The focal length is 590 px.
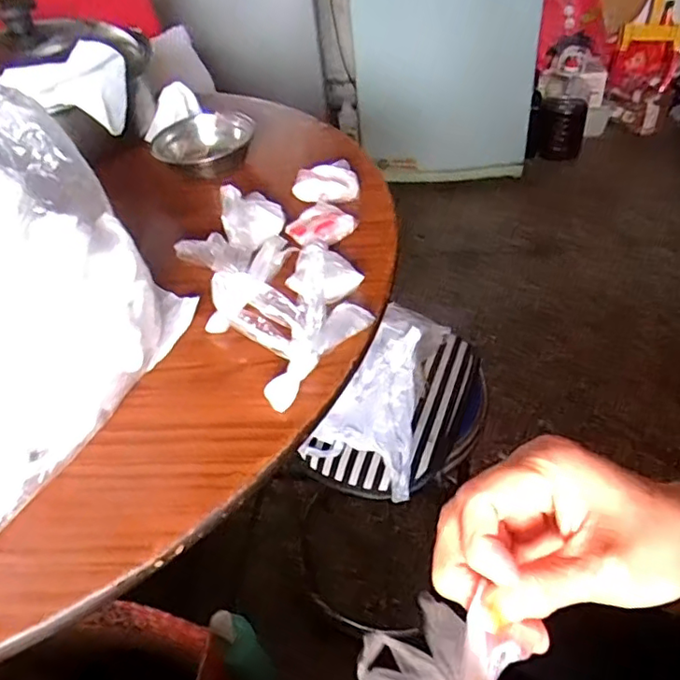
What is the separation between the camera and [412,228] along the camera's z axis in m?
1.893

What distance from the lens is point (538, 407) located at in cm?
136.8

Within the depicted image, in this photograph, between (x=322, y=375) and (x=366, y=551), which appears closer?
(x=322, y=375)

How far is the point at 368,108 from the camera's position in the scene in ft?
8.244

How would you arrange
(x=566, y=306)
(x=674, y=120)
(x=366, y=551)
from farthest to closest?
(x=674, y=120) > (x=566, y=306) > (x=366, y=551)

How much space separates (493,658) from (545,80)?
229.0 cm

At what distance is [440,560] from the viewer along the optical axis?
0.272 m

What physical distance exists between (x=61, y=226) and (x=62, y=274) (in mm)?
33

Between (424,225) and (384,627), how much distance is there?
1256 millimetres

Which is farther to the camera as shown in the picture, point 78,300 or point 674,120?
point 674,120

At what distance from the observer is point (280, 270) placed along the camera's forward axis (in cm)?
53.5

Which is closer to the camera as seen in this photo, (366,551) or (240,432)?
(240,432)

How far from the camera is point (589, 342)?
1.504m

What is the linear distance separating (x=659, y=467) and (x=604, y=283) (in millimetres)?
615

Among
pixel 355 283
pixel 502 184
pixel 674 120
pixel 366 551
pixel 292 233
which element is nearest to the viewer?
pixel 355 283

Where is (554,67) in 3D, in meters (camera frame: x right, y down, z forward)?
(0.778, -0.988, 2.137)

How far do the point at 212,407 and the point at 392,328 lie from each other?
14.61 inches

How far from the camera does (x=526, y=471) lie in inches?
10.56

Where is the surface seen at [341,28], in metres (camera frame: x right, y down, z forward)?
(0.005, -1.145, 2.165)

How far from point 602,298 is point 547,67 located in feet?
3.330

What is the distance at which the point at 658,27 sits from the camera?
6.999ft

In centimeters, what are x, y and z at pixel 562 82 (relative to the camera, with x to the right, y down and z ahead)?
(80.4, -92.9, 212.6)

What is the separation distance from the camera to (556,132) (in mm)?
2064
